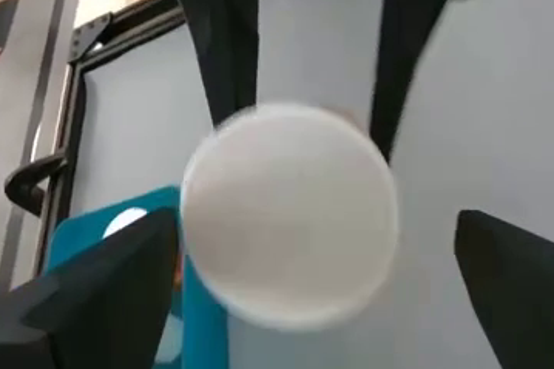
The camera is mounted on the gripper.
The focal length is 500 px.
Give the straight-line distance between the white cap and the tool tip. In inches, please. Digits only.
0.6

